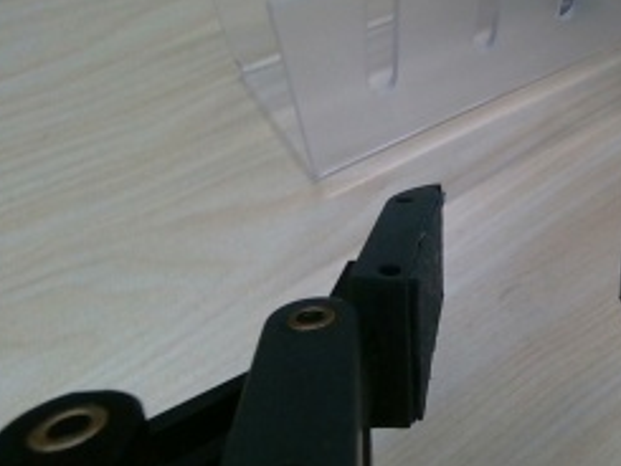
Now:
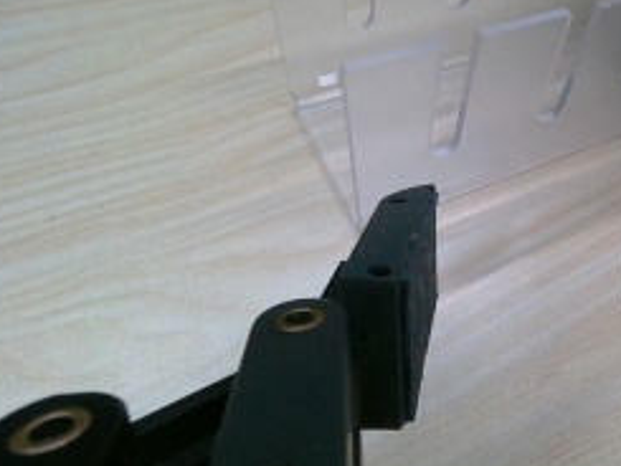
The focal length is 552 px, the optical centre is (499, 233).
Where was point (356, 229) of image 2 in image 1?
[312, 181]
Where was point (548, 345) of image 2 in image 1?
[506, 263]
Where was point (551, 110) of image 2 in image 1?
[484, 44]
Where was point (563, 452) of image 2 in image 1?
[529, 353]
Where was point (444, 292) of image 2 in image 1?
hidden
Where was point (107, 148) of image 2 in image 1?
[57, 130]
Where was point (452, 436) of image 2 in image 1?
hidden
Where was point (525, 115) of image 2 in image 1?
[459, 50]
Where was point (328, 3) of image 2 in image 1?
out of view
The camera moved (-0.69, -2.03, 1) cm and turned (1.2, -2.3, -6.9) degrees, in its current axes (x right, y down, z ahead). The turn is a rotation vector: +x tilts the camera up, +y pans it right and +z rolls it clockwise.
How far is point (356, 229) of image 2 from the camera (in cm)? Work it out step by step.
In image 1: (312, 181)
Lens distortion: small
With the camera's turn undone = (312, 181) rotated by (-1.2, 2.3, 6.9) degrees = (343, 173)
Shift in y = 173 - 229 = -56 px
Pixels from centre = 173 - 233 = -60 px
Depth = (focal length × move down - pixels from centre × move ahead) / shift = (552 × (-2.03) - (-60) × 1) / (-56) = (-1120.56 - (-60)) / (-56) = -1060.56 / (-56) = 18.9 cm
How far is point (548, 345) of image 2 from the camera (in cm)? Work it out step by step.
In image 1: (506, 263)
Lens distortion: small
With the camera's turn undone = (506, 263) rotated by (-1.2, 2.3, 6.9) degrees = (524, 277)
Shift in y = 277 - 345 = -68 px
Pixels from centre = 277 - 233 = 44 px
Depth = (focal length × move down - pixels from centre × move ahead) / shift = (552 × (-2.03) - 44 × 1) / (-68) = (-1120.56 - 44) / (-68) = -1164.56 / (-68) = 17.1 cm
